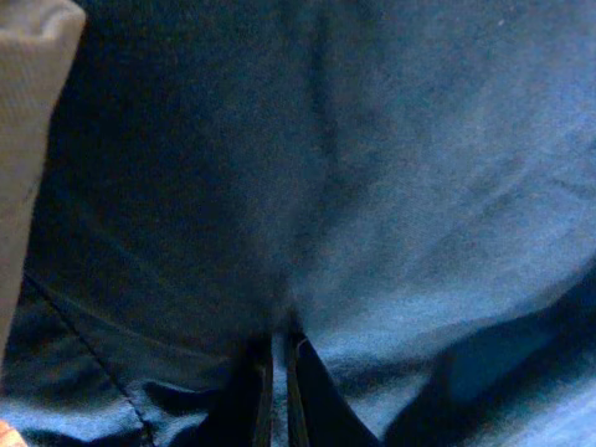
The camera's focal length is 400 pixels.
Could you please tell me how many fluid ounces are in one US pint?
16 US fluid ounces
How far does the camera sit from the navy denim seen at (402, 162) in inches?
3.4 in.
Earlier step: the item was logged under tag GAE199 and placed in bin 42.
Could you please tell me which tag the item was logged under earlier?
The item was logged under tag GAE199.
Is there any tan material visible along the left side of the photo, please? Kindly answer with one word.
Yes
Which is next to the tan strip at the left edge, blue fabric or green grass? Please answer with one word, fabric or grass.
Fabric
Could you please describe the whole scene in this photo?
The photo is a close-up of dark blue fabric that fills most of the view, with soft folds and a seam towards the lower left. A strip of tan, ribbed-looking material runs along the upper left edge. Dark, narrow shapes point upwards from the bottom centre.
